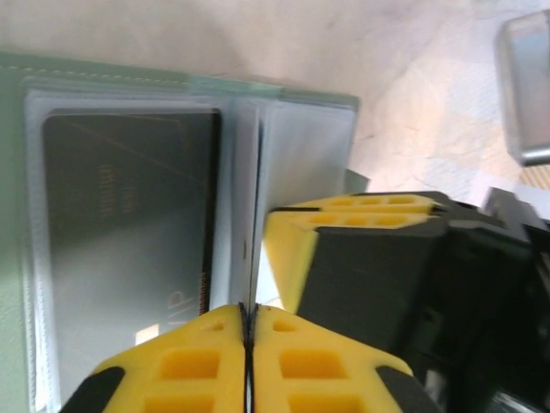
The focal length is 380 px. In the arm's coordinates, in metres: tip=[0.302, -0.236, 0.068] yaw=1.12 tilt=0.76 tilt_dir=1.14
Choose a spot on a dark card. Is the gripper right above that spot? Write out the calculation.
Dark card: pixel (128, 241)
Spot straight below the gripper: (143, 243)
Offset right in the image ≈ -0.005 m
Offset up in the image ≈ 0.003 m
Image right, in the arm's axes = (cos(yaw), sin(yaw)) = (cos(1.12), sin(1.12)) = (0.436, 0.900)
Image up, in the arm's axes = (-sin(yaw), cos(yaw)) = (-0.900, 0.436)
Move = offset right × image right + offset up × image up = -0.005 × (0.436, 0.900) + 0.003 × (-0.900, 0.436) = (-0.005, -0.003) m
New position = tip + move = (0.302, -0.236) + (-0.005, -0.003) = (0.297, -0.239) m
Distance to move = √((-0.005)² + (-0.003)²) = 0.006 m
Lined up (within 0.02 m)? 0.006 < 0.02, so yes
